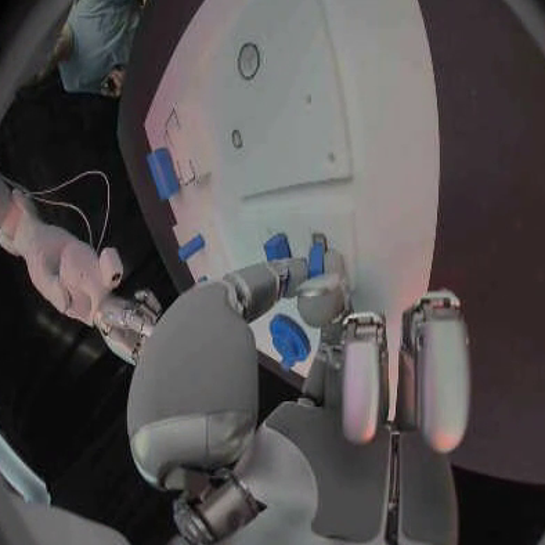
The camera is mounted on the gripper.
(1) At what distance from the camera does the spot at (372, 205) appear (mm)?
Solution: 107 mm
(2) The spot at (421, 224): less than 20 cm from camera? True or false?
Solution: true
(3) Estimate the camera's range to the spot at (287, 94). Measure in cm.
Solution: 10.4 cm
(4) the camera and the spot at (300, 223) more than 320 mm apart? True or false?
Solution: false
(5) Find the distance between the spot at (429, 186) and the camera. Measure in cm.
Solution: 7.8 cm
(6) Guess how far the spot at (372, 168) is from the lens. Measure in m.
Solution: 0.097 m
